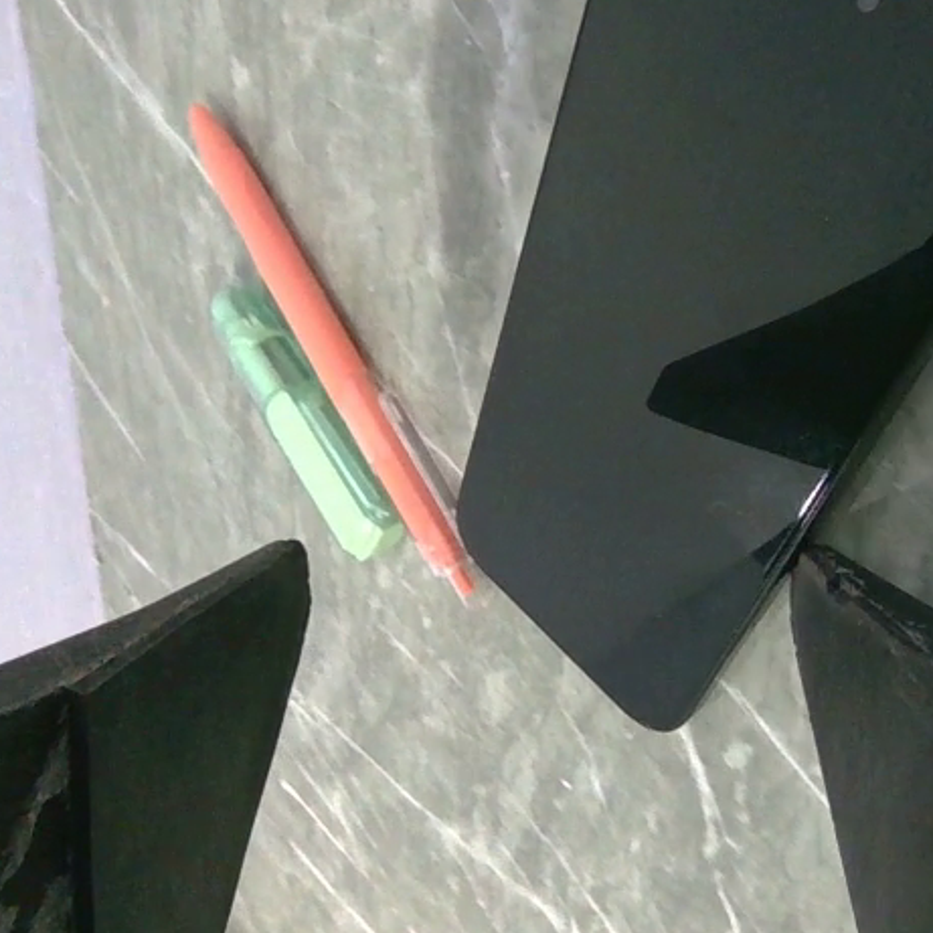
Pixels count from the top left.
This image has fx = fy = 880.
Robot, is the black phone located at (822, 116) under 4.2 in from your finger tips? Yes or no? yes
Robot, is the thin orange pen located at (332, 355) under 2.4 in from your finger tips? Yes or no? no
